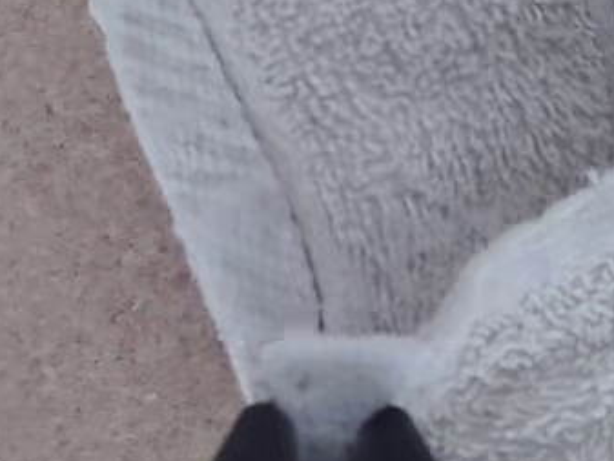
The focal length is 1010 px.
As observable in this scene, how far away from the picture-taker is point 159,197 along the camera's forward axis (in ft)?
0.501

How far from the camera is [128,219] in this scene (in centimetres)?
15.3

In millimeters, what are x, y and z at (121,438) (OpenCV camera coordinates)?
(-30, 34, 159)

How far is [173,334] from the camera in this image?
0.157 metres

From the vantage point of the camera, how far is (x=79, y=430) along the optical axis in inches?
6.23

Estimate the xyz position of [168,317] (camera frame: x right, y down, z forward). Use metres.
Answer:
(-0.022, 0.014, 0.156)

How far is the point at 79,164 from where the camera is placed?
0.151m

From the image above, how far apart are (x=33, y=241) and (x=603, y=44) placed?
0.093m

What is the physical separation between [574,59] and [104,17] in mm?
70

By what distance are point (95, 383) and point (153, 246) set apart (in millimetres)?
25

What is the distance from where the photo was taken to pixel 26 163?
150 millimetres

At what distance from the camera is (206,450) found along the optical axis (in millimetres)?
161

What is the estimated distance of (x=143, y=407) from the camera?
0.159 metres

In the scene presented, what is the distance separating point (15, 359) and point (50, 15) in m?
0.055

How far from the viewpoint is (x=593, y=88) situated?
14.5 centimetres

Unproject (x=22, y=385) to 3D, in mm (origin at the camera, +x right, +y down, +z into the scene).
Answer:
(-46, 25, 156)
